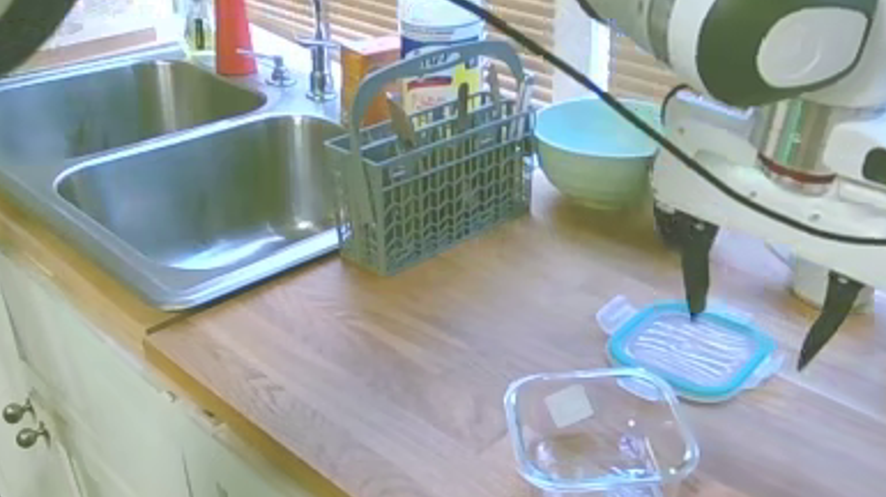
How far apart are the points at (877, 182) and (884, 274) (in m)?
0.069
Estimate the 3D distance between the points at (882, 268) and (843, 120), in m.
0.110
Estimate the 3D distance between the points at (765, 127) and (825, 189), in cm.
6.2
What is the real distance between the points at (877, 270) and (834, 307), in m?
0.049
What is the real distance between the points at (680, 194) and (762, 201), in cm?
6.2
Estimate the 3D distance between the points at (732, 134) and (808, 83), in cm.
12.6
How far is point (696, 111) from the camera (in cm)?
62.2
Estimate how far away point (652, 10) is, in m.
0.496
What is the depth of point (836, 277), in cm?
62.3
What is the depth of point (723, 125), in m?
0.612
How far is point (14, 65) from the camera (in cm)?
25.7
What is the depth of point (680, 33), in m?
0.479
